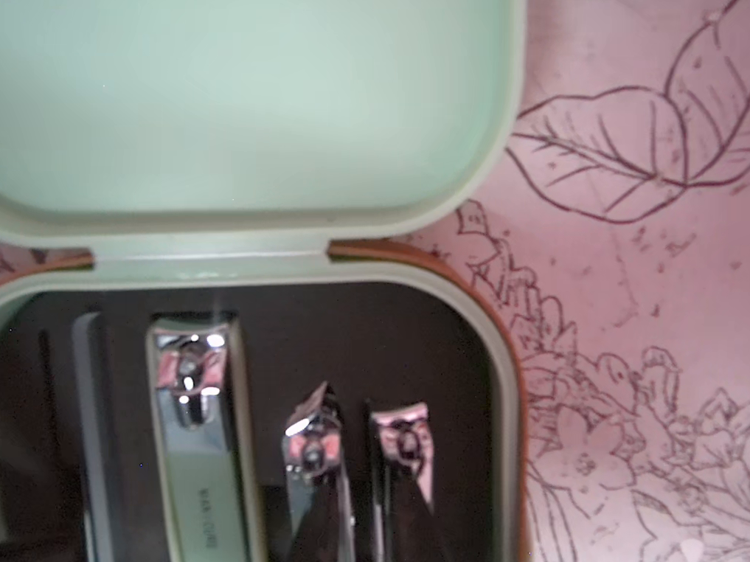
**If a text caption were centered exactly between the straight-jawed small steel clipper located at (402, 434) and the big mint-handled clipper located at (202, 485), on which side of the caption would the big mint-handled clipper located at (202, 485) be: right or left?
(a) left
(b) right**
(a) left

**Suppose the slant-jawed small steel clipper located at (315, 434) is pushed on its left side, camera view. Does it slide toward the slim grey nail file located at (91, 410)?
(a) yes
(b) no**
(b) no

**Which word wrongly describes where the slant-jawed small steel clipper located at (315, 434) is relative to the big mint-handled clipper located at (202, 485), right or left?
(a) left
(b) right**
(a) left

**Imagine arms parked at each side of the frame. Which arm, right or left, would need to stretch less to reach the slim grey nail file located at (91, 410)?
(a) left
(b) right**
(a) left

